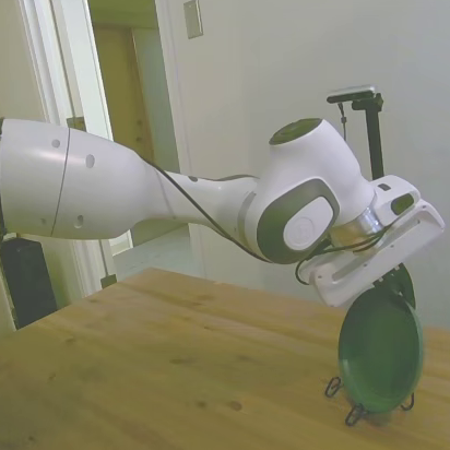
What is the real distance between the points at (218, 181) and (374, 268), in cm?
24.5
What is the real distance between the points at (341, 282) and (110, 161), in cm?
36.2
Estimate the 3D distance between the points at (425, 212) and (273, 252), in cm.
23.1
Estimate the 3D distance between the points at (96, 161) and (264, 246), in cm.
20.9
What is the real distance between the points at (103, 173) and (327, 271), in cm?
33.7
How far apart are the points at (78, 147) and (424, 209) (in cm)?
44.0
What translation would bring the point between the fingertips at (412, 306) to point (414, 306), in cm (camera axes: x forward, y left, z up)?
-1.4, 0.3, 0.3
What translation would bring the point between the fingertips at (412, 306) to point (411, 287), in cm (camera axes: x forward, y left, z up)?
-2.8, 1.5, 3.3
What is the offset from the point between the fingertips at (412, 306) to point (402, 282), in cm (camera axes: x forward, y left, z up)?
-3.4, 3.0, 4.2
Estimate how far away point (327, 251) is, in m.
0.588
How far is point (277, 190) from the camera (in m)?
0.490
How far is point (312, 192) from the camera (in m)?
0.483
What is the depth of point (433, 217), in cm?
57.5
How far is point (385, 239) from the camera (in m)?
0.581
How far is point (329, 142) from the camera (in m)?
0.494
